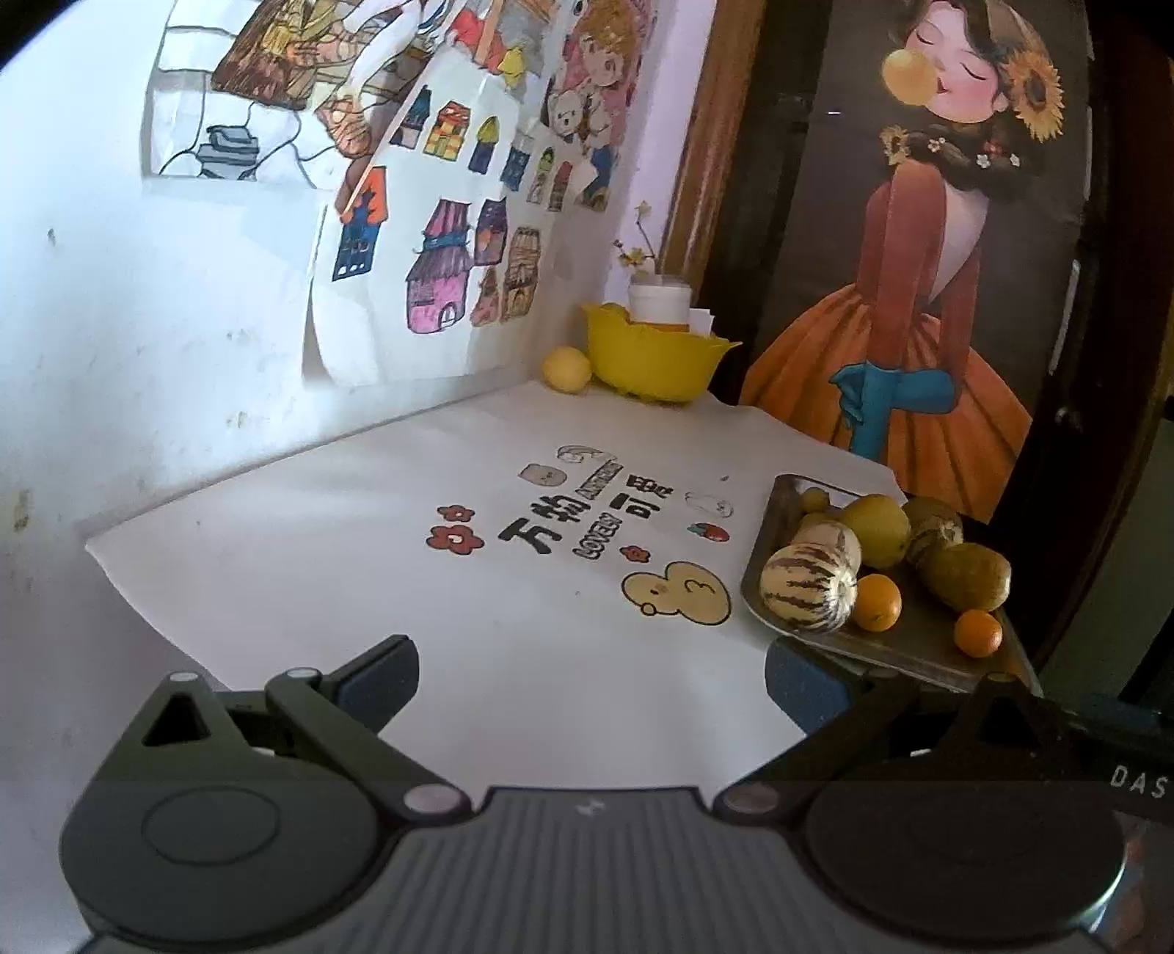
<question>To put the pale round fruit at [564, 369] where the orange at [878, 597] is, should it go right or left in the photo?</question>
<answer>Right.</answer>
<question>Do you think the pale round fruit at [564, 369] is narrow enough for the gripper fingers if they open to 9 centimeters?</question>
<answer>Yes.</answer>
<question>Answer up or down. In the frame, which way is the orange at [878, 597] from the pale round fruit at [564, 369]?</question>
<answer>Down.</answer>
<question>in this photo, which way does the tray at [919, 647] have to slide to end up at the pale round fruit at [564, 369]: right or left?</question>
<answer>Left.</answer>
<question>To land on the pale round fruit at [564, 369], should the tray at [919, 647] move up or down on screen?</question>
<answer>Up.</answer>
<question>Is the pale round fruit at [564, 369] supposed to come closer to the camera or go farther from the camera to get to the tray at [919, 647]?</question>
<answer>Closer.</answer>
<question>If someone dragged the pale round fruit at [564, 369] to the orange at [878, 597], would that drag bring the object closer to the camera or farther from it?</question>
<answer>Closer.</answer>
